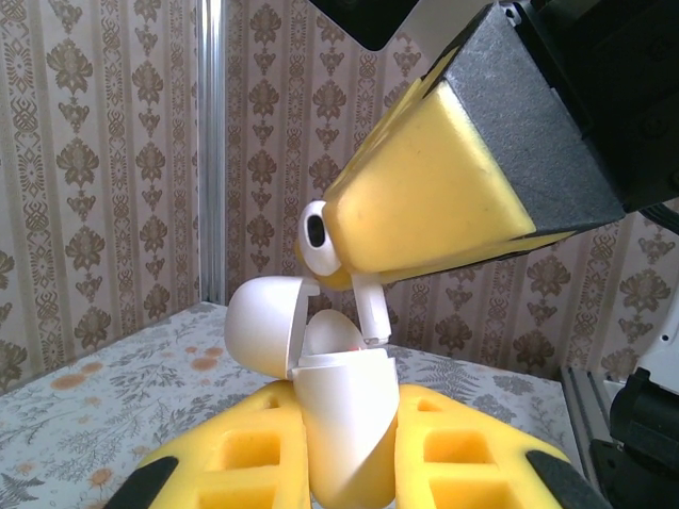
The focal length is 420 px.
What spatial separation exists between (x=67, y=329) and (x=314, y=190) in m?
0.485

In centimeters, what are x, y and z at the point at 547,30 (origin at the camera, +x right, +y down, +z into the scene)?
(5.6, -6.0, 10.9)

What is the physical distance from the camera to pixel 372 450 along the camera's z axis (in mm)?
72

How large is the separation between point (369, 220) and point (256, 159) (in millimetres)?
819

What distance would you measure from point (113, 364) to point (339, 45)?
0.659 meters

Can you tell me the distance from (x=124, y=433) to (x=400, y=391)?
514 millimetres

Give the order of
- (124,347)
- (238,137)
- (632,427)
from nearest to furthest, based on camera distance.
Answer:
(632,427) → (124,347) → (238,137)

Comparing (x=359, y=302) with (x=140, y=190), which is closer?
(x=359, y=302)

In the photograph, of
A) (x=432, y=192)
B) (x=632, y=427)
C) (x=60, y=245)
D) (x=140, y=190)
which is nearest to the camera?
(x=432, y=192)

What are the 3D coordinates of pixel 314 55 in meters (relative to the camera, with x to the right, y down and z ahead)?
(-0.046, -0.370, 0.771)

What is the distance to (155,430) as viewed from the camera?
0.494 m

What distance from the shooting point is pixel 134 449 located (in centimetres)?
46.1

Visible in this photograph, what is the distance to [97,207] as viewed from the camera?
2.206 ft

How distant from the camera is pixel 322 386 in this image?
0.073 m

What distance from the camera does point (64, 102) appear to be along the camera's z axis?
59.6cm

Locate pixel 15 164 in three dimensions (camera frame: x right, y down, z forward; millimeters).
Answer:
(-431, -120, 551)

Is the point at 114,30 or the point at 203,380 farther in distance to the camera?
the point at 114,30

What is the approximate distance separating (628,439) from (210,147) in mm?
826

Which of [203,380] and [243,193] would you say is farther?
[243,193]

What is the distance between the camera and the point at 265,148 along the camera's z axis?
0.846 m

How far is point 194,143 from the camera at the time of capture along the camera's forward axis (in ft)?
2.802

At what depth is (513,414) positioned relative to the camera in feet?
1.867

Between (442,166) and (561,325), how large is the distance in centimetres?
73.3
